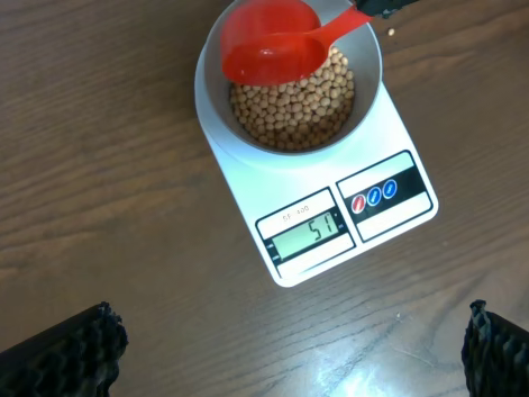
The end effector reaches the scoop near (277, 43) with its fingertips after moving 0.010 m left, 0.063 m up and 0.147 m forward.
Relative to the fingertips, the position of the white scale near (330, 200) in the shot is higher.
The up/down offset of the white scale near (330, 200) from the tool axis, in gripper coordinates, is 0.057 m down.
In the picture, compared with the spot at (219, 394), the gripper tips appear higher.
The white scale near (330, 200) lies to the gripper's right.
